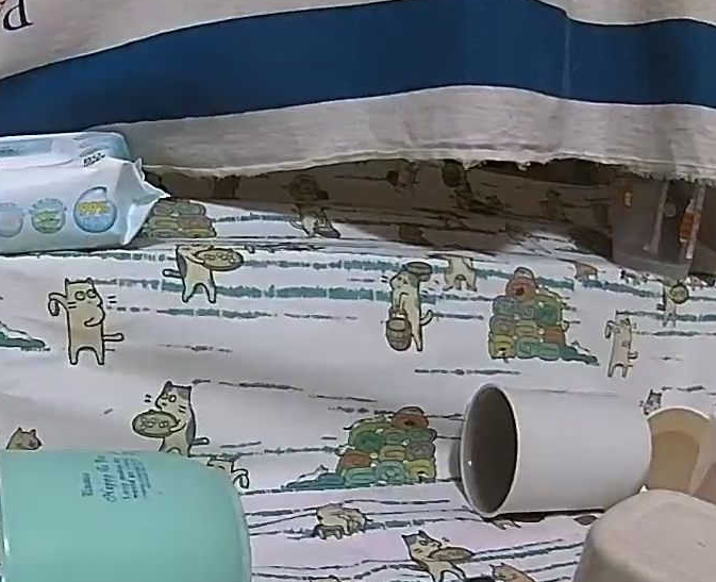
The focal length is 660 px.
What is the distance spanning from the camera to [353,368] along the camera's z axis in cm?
40.4

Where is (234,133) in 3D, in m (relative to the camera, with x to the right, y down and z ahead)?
(-0.079, -0.107, 0.431)

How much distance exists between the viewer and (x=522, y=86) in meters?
0.402

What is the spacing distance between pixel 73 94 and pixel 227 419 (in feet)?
0.795

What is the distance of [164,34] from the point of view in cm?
39.6

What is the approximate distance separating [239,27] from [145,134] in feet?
0.331

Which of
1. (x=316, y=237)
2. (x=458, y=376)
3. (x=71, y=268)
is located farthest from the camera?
(x=316, y=237)

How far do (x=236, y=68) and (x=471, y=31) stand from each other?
0.507ft

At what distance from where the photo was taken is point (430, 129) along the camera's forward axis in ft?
1.344

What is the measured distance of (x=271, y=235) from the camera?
458mm

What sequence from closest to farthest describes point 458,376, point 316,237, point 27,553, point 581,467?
point 27,553, point 581,467, point 458,376, point 316,237

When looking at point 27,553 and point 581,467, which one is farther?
point 581,467

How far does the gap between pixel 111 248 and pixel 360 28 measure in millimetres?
218

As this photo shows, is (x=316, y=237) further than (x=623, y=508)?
Yes

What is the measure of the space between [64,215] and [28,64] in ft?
0.463

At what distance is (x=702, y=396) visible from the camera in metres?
0.547

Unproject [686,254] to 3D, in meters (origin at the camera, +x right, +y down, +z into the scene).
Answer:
(0.283, -0.039, 0.507)

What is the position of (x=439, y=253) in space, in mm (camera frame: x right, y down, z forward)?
(58, -26, 454)

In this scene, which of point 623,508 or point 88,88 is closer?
point 623,508

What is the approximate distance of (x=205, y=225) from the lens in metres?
0.457

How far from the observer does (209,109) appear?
42.1cm

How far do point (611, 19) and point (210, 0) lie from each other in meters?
0.315

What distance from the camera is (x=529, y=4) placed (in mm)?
398
